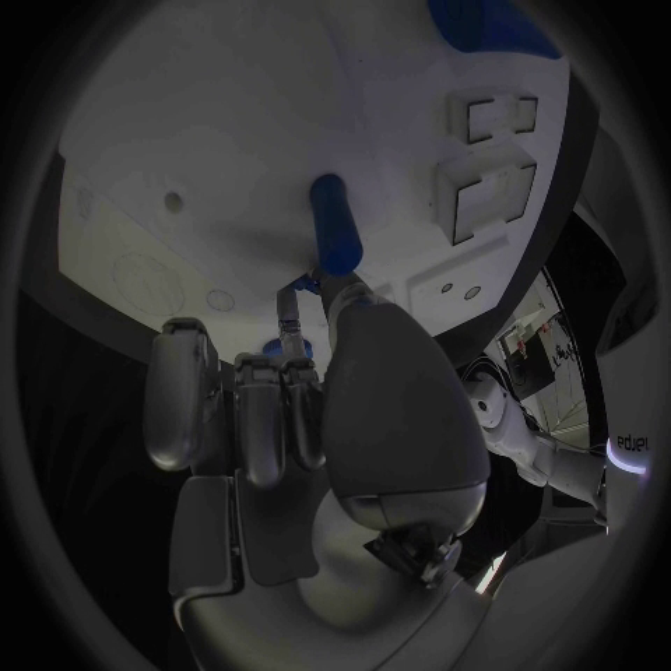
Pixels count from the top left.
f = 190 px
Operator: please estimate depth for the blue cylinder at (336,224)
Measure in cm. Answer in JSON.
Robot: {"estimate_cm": 6.1}
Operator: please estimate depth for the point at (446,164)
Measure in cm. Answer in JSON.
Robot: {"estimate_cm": 7.9}
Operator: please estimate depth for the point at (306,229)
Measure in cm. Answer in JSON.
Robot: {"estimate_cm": 9.2}
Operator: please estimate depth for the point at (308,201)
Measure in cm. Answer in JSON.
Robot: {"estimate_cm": 8.0}
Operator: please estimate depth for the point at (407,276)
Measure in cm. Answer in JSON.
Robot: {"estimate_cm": 15.7}
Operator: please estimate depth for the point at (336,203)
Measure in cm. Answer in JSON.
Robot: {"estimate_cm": 6.6}
